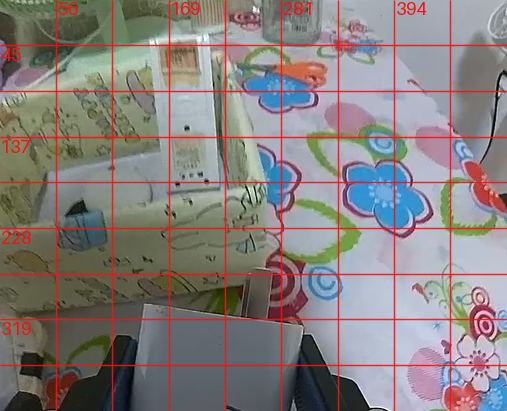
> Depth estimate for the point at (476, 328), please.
Approx. 238 millimetres.
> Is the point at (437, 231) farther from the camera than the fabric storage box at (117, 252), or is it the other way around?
The point at (437, 231).
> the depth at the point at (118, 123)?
Approx. 302 millimetres.
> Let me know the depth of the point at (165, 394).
Approx. 89 millimetres.
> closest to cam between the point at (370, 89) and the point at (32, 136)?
The point at (32, 136).
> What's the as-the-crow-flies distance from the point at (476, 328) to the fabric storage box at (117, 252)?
Approx. 251 millimetres.
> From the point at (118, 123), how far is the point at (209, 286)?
Approx. 159 millimetres.
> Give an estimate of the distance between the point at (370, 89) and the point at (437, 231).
Approx. 197 millimetres.
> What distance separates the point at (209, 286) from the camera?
Approx. 246 millimetres.
